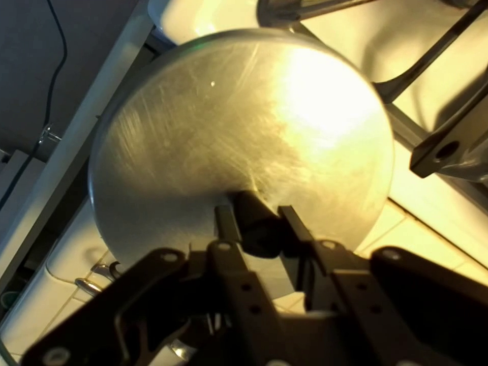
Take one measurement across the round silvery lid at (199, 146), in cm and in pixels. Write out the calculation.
True span ~ 13.8 cm
Edges: (91, 154), (391, 133)
Span in the image = sqrt((391 - 91)**2 + (154 - 133)**2) = 301 px
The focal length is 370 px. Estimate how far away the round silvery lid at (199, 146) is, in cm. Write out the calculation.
Distance from the camera = focal length * true span / span in the image = 370 * 13.8 / 301 = 17.0 cm
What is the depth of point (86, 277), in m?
0.388
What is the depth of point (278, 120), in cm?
16.4
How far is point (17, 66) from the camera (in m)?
1.174
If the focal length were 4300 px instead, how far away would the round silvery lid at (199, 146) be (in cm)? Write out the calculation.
Distance from the camera = focal length * true span / span in the image = 4300 * 13.8 / 301 = 197.1 cm
